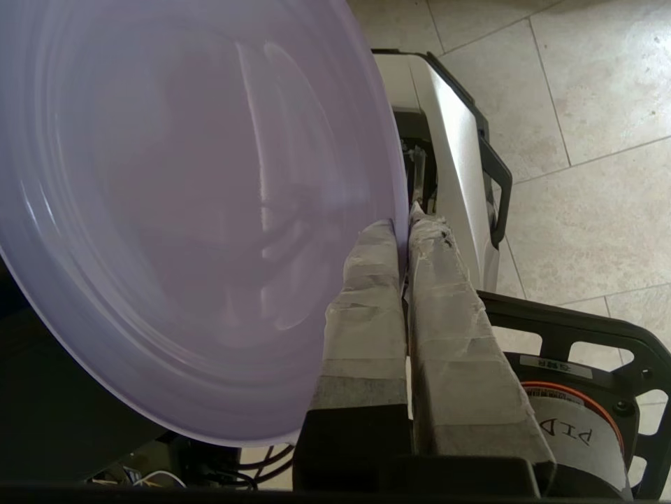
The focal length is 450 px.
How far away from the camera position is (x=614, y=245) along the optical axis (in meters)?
0.994

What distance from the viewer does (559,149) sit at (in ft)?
3.157

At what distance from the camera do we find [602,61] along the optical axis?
865mm

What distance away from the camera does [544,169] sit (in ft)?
3.252

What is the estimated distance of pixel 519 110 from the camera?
0.964 meters

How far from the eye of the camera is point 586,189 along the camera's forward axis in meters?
0.972

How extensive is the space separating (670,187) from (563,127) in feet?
0.852

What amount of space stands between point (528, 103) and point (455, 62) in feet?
0.600

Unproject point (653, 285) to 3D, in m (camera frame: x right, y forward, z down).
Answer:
(0.744, 0.994, 0.078)

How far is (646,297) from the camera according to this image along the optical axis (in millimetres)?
1011

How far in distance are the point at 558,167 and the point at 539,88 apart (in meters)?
0.179

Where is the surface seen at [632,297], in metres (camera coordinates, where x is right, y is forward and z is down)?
(0.711, 1.023, 0.108)

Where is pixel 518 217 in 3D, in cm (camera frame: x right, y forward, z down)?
(44.1, 105.5, -8.3)

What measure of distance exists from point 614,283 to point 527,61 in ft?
1.817

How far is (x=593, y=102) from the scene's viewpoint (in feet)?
2.958

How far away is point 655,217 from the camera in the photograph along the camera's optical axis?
93.7cm
